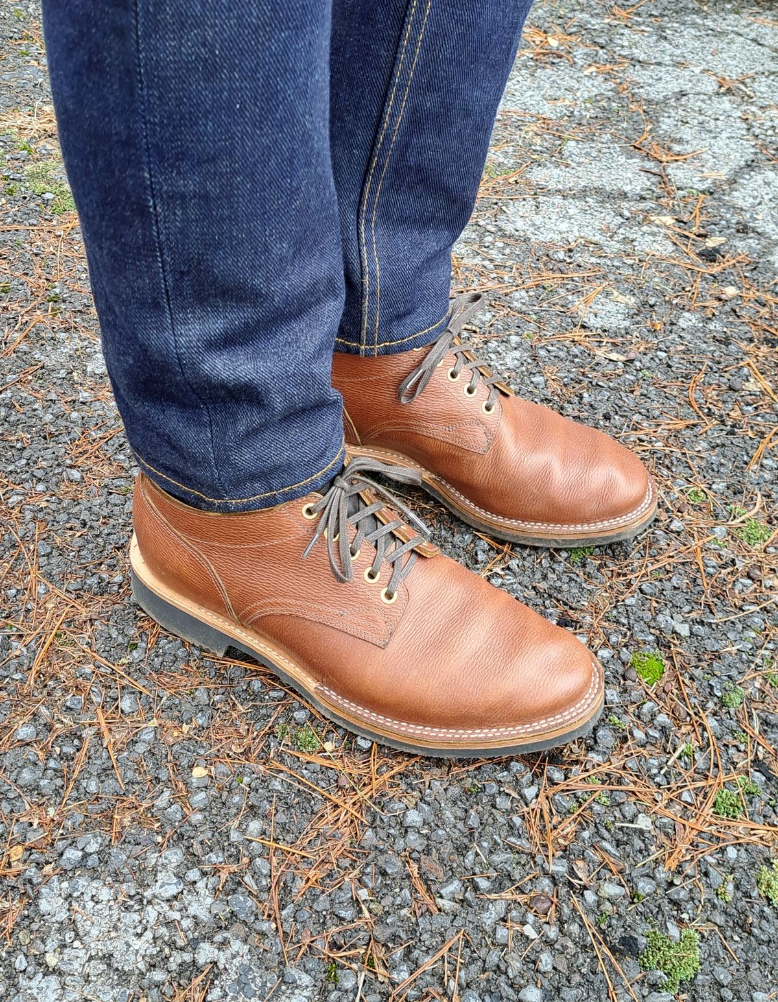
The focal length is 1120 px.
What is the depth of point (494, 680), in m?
0.67
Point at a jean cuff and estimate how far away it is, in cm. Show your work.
Pixel: (244, 502)
Edge pixels: (157, 486), (340, 470)
Size in pixels = sqrt((340 - 157)**2 + (486 - 470)**2) = 184 px
True size ~ 10.5 cm
Distance from the camera = focal length * true size / size in pixels = 1120 * 10.5 / 184 = 63.9 cm
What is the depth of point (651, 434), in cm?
90.6
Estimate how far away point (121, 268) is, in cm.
53.7
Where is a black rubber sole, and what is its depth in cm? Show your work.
Pixel: (223, 643)
Edge pixels: (135, 598), (568, 742)
Size in pixels = sqrt((568 - 135)**2 + (742 - 598)**2) = 456 px
True size ~ 29.4 cm
Distance from the camera = focal length * true size / size in pixels = 1120 * 29.4 / 456 = 72.2 cm
